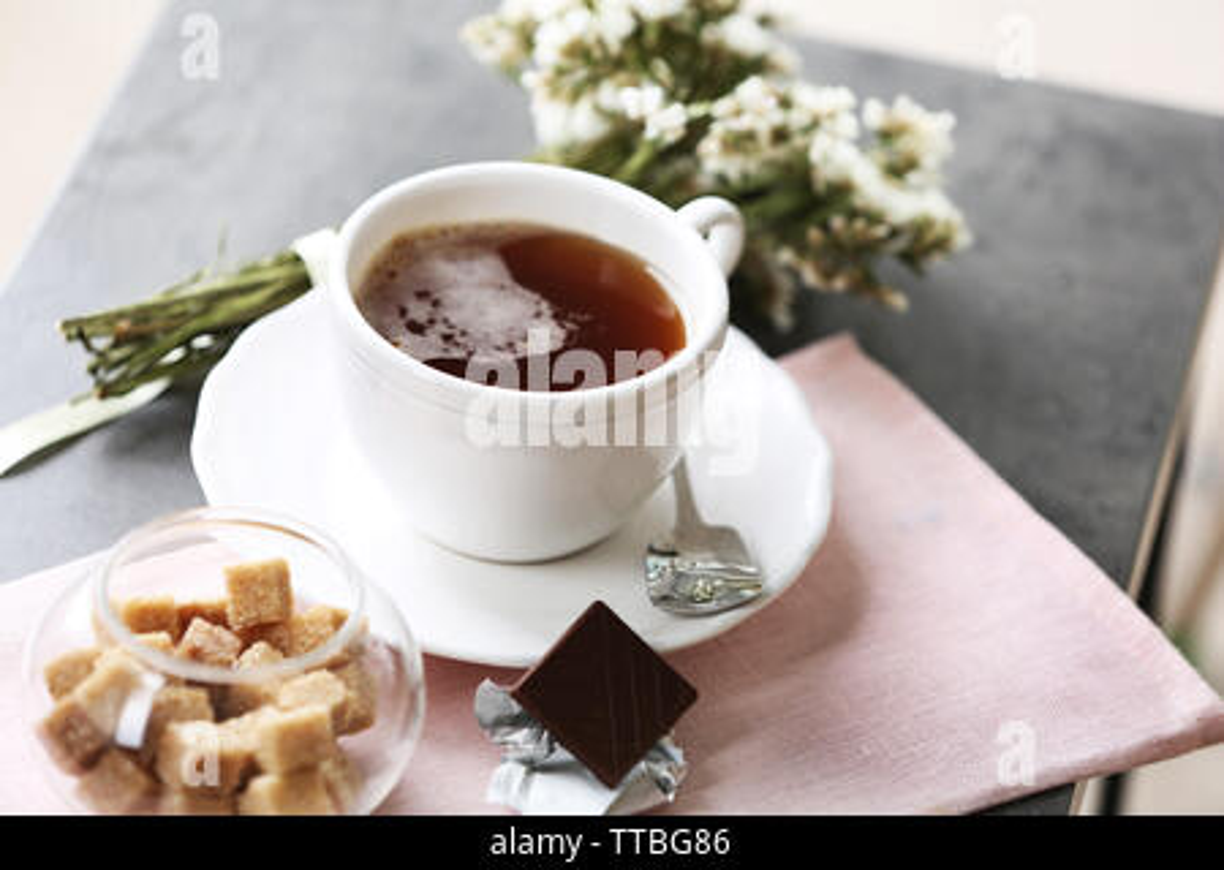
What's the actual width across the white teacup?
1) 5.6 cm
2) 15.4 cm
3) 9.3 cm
3
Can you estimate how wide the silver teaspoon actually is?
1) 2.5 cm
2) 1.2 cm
1
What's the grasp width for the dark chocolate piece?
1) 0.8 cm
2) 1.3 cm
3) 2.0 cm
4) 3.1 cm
4
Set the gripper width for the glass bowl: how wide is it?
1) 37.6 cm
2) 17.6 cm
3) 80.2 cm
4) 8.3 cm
4
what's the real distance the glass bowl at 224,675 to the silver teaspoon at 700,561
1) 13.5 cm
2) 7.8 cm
1
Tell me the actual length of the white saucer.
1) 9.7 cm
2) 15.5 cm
2
